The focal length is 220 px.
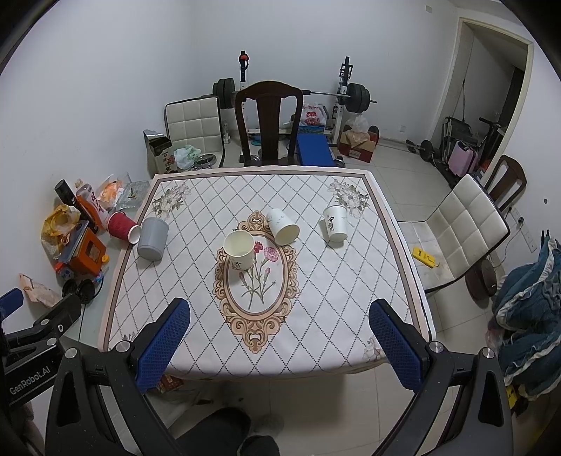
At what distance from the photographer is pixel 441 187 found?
6.633 feet

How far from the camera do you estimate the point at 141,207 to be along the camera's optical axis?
0.682 m

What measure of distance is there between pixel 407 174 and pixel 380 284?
2.169 meters

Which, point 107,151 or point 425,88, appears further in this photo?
point 425,88

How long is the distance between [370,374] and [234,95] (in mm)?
2418

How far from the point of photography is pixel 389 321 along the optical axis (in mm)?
89

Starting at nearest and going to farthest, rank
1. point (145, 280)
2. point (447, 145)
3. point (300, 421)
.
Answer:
1. point (145, 280)
2. point (300, 421)
3. point (447, 145)

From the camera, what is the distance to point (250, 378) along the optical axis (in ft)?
1.333

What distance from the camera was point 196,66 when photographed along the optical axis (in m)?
1.559

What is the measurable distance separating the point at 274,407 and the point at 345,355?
0.758 metres

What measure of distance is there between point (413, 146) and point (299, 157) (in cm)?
190.5

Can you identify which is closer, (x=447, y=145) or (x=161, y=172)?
(x=161, y=172)

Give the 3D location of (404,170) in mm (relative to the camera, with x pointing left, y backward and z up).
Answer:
(-1478, -2139, 799)

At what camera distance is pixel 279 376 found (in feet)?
1.339

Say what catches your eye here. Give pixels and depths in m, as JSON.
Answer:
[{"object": "cream cup", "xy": [238, 250], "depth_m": 0.492}]

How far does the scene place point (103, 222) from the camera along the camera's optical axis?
1.948ft

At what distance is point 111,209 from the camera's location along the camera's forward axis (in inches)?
26.02

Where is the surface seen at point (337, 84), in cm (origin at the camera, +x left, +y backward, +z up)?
(-64.6, -186.2, 168.9)
